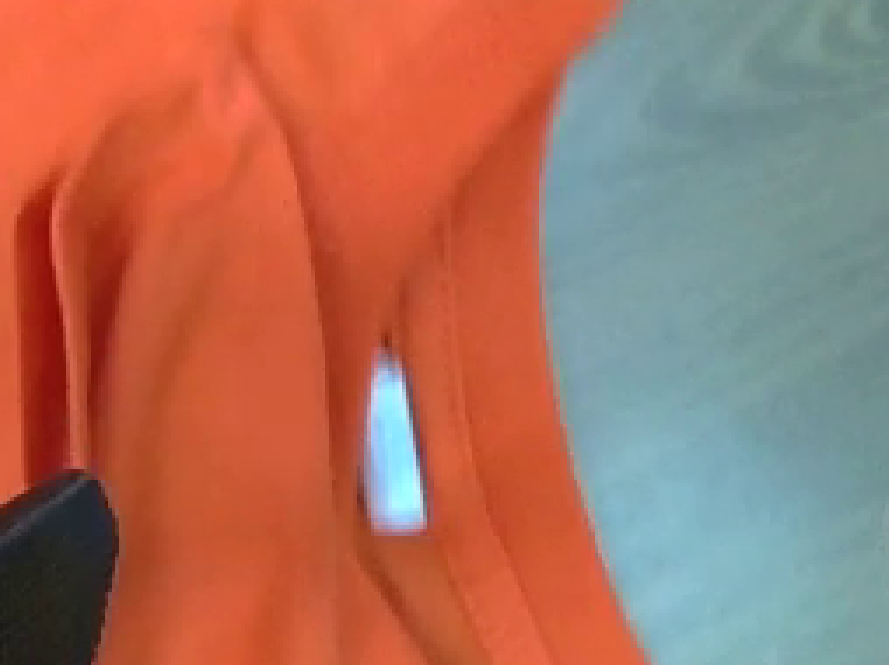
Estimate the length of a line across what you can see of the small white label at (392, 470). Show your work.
Actual span: about 3.2 cm
Endpoints: (380, 356), (399, 533)
Apparent span = sqrt((399 - 380)^2 + (533 - 356)^2) = 178 px
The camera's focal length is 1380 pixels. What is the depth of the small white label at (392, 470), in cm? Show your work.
Distance from the camera = focal length * actual span / apparent span = 1380 * 3.2 / 178 = 24.8 cm
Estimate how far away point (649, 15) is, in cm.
25.3
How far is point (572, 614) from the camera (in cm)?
25.4
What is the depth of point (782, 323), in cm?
26.4
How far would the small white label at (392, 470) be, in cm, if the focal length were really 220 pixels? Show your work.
Distance from the camera = focal length * actual span / apparent span = 220 * 3.2 / 178 = 4.0 cm
